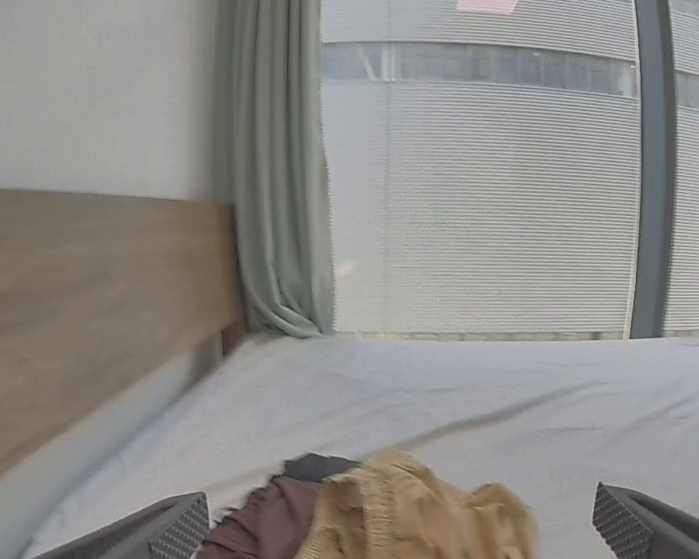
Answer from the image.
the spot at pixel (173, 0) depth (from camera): 101cm
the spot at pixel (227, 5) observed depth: 131cm
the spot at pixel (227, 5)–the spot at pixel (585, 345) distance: 179cm
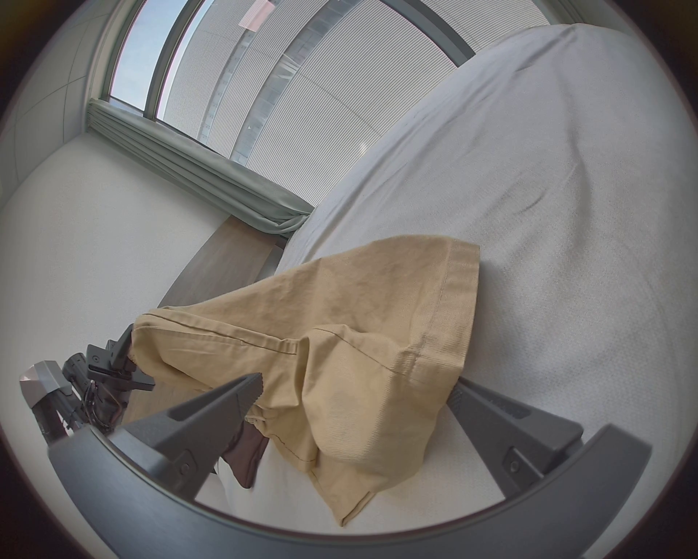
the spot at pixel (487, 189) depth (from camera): 15cm
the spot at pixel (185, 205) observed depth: 101cm
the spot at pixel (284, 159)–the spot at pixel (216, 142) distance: 54cm
